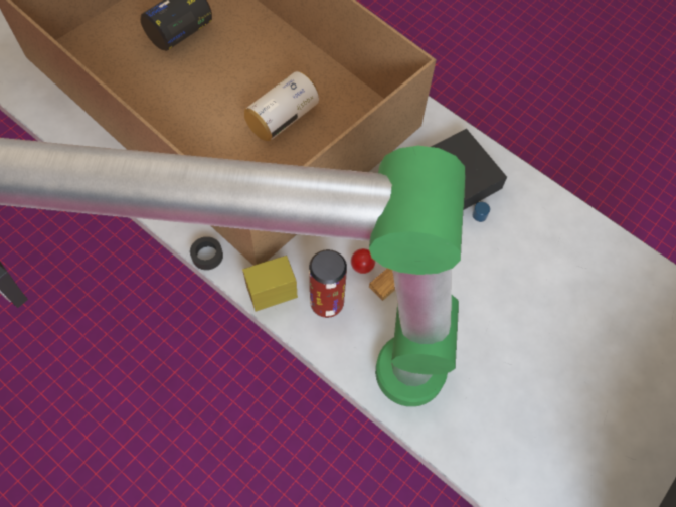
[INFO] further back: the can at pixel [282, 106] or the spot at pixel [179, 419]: spot at pixel [179, 419]
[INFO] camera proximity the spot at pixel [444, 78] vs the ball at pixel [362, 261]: ball at pixel [362, 261]
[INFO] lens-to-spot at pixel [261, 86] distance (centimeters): 126
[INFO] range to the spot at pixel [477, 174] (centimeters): 114
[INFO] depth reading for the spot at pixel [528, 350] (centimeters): 105
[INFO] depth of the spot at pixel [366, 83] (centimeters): 127
